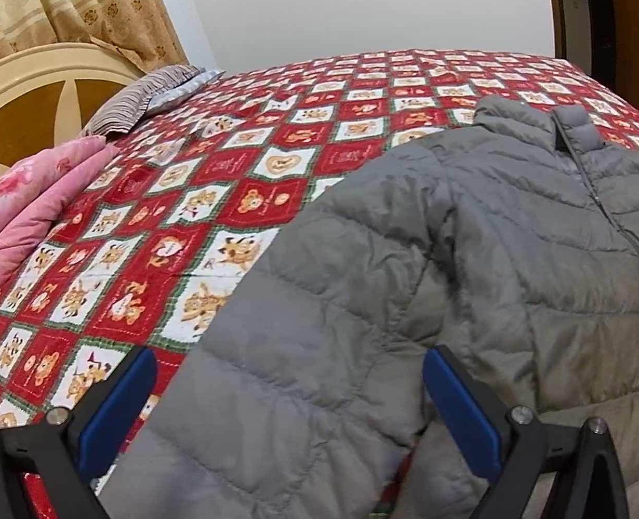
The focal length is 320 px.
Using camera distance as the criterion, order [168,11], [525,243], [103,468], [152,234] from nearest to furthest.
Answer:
[103,468] → [525,243] → [152,234] → [168,11]

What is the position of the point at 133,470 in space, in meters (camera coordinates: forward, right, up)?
(0.132, -0.105, -0.125)

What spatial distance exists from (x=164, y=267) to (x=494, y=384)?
29.4cm

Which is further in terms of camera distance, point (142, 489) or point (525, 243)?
point (525, 243)

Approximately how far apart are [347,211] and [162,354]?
0.584ft

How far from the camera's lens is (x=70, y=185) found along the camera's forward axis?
20.10 inches

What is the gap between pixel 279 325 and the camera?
0.196 m

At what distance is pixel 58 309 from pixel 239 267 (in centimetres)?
23.2

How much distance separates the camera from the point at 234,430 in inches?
5.92

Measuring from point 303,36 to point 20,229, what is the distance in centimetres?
190.3

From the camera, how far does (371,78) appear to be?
2.219 feet

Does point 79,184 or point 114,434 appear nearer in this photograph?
point 114,434

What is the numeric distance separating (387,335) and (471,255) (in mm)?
66

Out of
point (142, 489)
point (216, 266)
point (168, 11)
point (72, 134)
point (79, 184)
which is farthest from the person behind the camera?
point (168, 11)

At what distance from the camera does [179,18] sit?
4.545 feet

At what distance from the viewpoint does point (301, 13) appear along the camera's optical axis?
1535 millimetres

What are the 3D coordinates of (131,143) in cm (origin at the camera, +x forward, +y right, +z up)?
(73.6, -52.1, 32.9)

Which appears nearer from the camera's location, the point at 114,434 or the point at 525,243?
the point at 114,434

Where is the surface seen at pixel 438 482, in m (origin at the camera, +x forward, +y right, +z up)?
(0.106, 0.054, -0.095)

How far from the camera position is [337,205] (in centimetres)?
24.1

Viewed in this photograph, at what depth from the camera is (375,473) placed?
12.5 centimetres

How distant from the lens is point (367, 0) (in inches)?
55.71

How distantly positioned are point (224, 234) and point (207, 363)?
167mm
